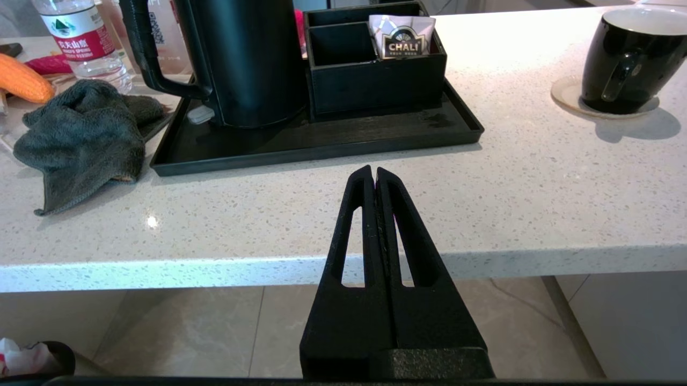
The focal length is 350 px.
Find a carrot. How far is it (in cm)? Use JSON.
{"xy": [21, 80], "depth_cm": 48.3}
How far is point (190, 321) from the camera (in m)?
1.119
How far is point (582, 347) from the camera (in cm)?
99.4
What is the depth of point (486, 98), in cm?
45.6
